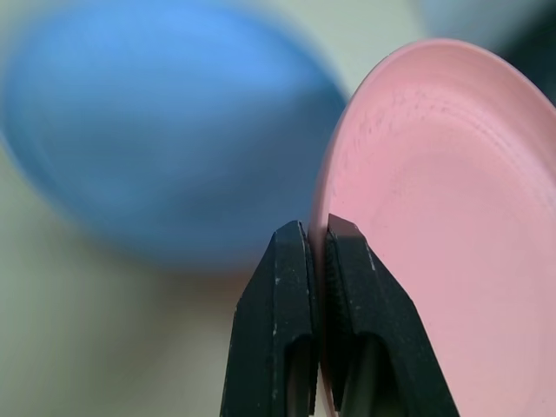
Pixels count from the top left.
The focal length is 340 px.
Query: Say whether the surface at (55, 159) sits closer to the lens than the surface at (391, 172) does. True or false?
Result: false
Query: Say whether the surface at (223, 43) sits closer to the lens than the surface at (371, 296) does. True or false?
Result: false
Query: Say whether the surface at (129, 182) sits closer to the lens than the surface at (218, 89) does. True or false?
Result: true
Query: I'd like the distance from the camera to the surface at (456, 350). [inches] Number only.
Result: 5.1
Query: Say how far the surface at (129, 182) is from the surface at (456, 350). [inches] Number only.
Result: 6.7
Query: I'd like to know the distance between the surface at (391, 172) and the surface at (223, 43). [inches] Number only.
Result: 7.2
